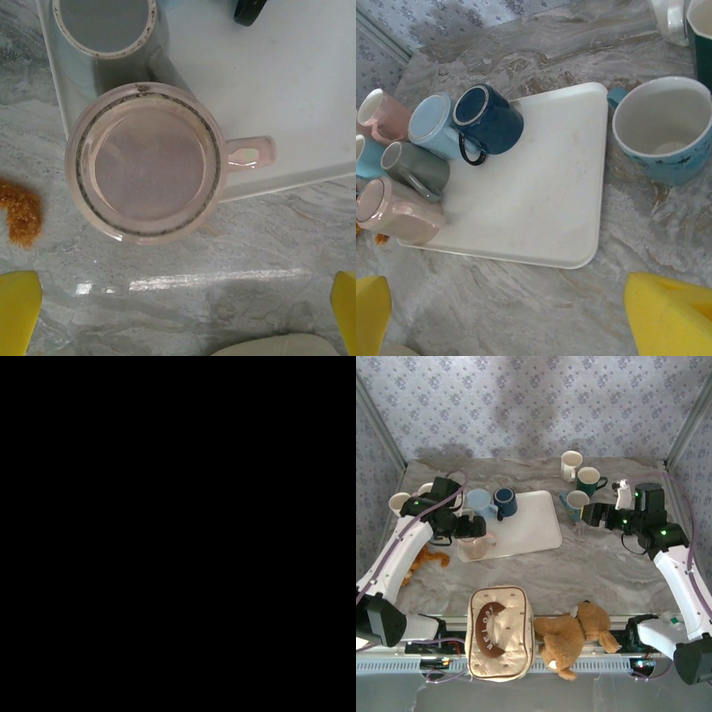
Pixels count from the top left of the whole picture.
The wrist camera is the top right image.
1. From the wrist camera view, how far is the blue mug near column 662, row 130 from the fingertips? Answer in a sentence.
From the end effector fingertips to the blue mug near column 662, row 130 it is 0.302 meters.
2. I need the approach-axis distance from the fingertips to the tray near column 540, row 200. Answer in a sentence.
The along-axis distance from the fingertips to the tray near column 540, row 200 works out to 0.287 meters.
3. distance left right from fingers to the tray near column 540, row 200? Answer in a sentence.
In the left-right direction, the tray near column 540, row 200 is displaced from the claw by 0.051 meters right.
